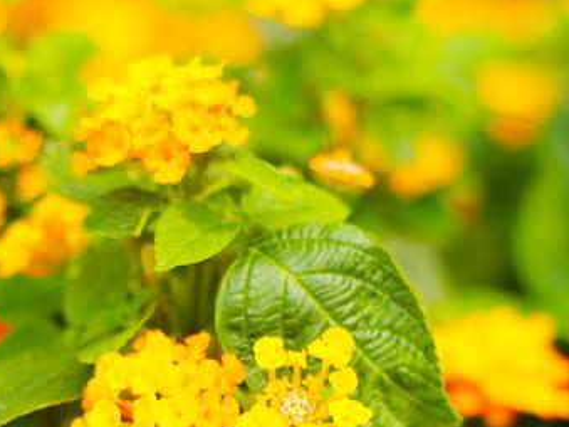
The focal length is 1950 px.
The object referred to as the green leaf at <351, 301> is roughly 2 in long.
